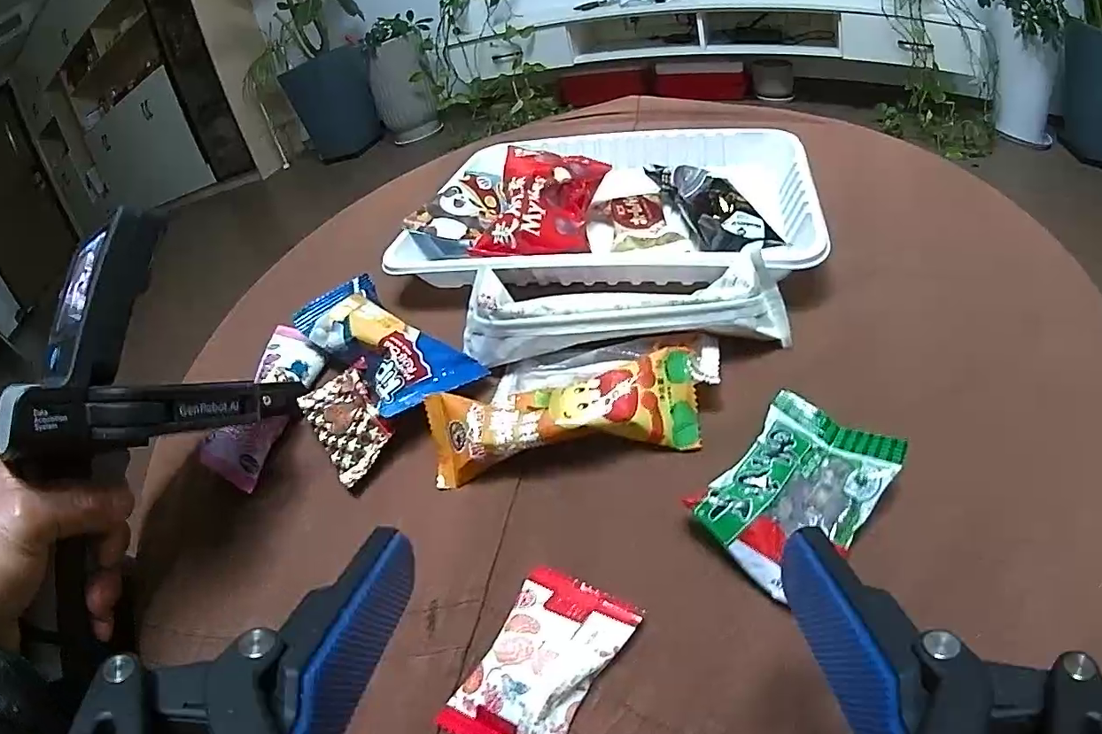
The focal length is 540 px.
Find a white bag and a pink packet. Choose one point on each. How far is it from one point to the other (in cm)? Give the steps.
White bag: pixel (506, 330), depth ≈ 26.3 cm
Pink packet: pixel (511, 710), depth ≈ 15.2 cm
Difference across the image ≈ 13.3 cm
Depth difference = 26.3 − 15.2 = 11.1 cm
Straight-line distance = √(difference across the image² + depth difference²) = √(13.3² + 11.1²) = 17.3 cm
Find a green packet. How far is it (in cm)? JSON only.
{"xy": [811, 470], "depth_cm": 20.2}
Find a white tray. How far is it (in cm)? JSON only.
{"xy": [767, 163], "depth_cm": 40.4}
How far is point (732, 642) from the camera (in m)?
0.166
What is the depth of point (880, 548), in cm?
17.7
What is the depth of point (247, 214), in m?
2.275
